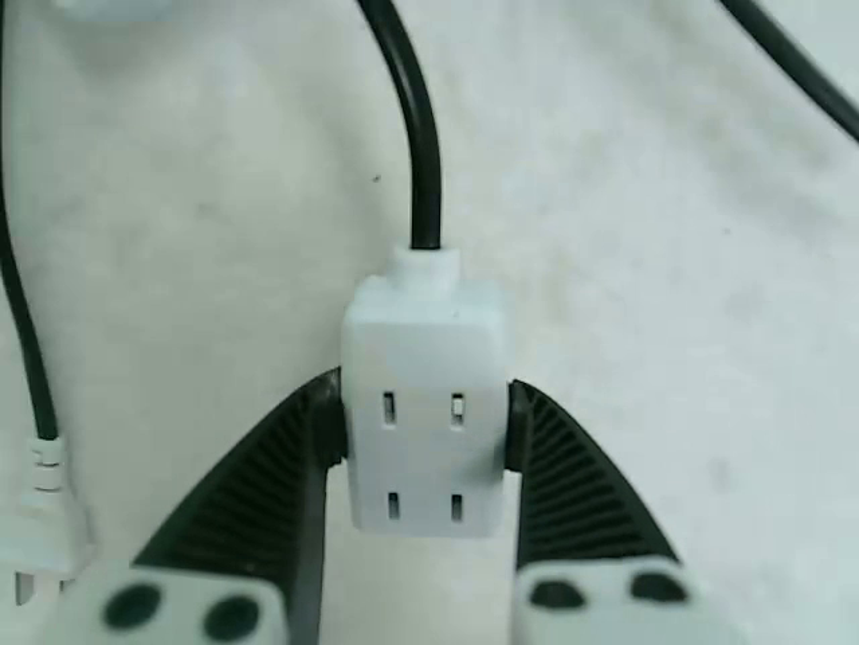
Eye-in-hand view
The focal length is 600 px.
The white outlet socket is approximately 3 cm in width.
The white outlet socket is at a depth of 11 cm.
